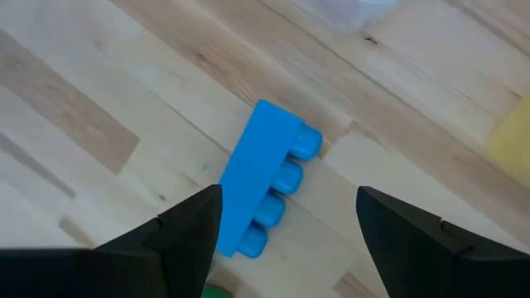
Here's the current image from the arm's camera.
* **the large blue plastic brick forward offset from the jaw tips along the approach axis (cm):** 10
